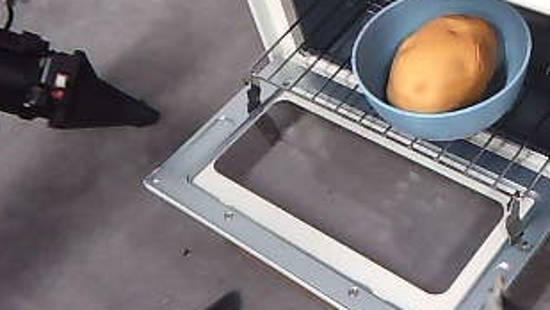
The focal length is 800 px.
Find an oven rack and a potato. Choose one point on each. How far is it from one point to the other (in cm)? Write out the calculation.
Oven rack: at (301, 70), depth ~ 68.0 cm
Potato: at (444, 66), depth ~ 51.6 cm
Gap in the image plane ~ 10.6 cm
Depth gap = 68.0 - 51.6 = 16.4 cm
Distance = sqrt(gap in the image plane**2 + depth gap**2) = sqrt(10.6**2 + 16.4**2) = 19.5 cm
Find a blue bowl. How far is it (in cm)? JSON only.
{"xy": [376, 45], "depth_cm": 55.7}
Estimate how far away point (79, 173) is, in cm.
70.0
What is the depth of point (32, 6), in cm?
85.8
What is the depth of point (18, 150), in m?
0.728
